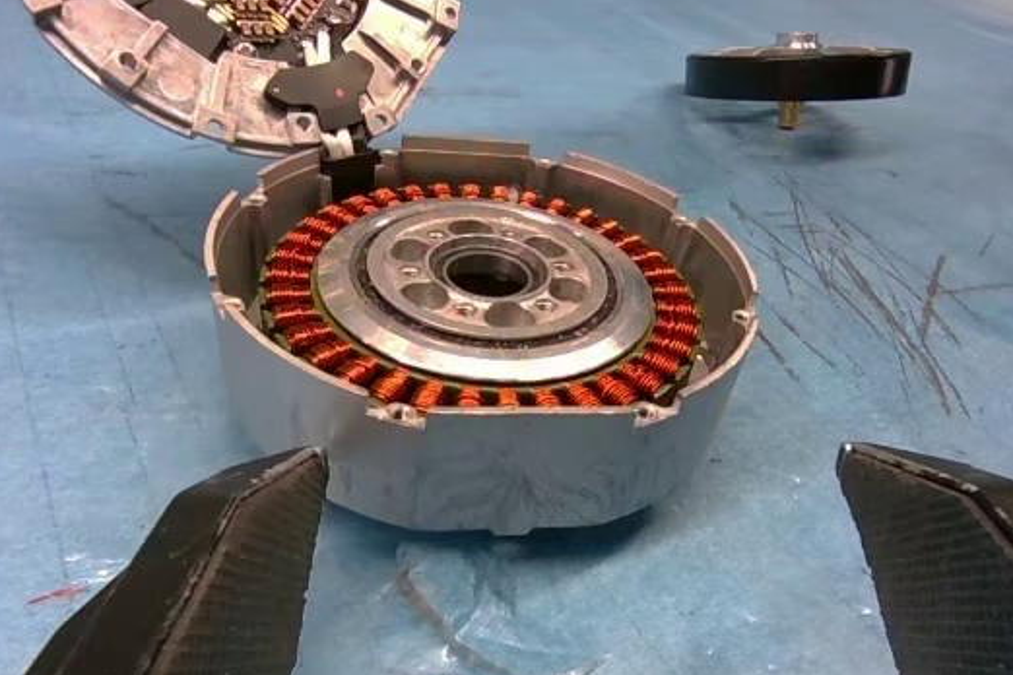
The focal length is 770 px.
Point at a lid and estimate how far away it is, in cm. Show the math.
Position in the image: (268, 45)
Edge pixels: (55, 47), (443, 47)
Size in pixels = 443 - 55 = 388 px
Actual size ≈ 7.8 cm
Distance = focal length * actual size / size in pixels = 770 * 7.8 / 388 = 15.5 cm
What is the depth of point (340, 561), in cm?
12.2
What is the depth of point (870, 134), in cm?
32.5
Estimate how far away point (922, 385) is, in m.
0.185
